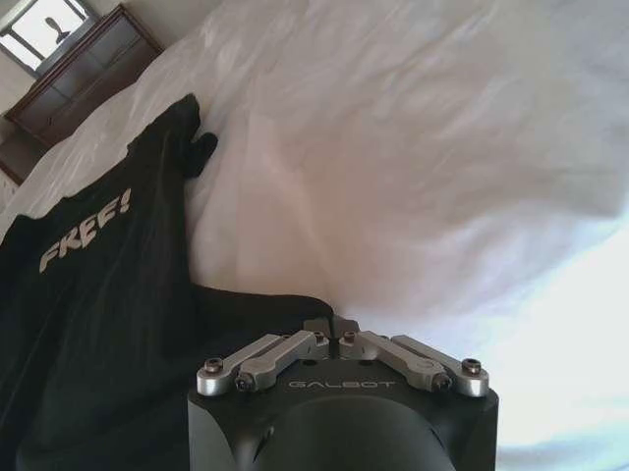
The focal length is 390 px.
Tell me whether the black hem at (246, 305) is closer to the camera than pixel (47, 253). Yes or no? Yes.
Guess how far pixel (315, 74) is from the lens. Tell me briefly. Measured from the camera, pixel (315, 74) is 0.423m away.
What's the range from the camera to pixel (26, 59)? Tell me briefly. The depth of pixel (26, 59) is 2.915m.
